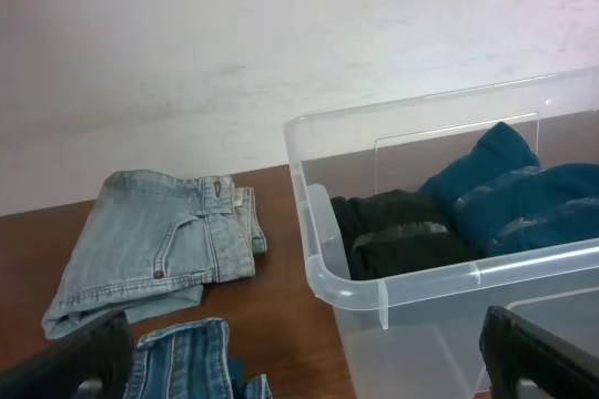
The straight-line distance between the denim at [171, 238] and the teal garment at [501, 154] is 35.5cm.
Checking the denim at [171, 238] against the black garment at [400, 242], the one with less depth is the black garment.
The real-world width of the denim at [171, 238] is close to 20.1cm.
In this image, the depth of the teal garment at [501, 154] is roughly 35.6cm.
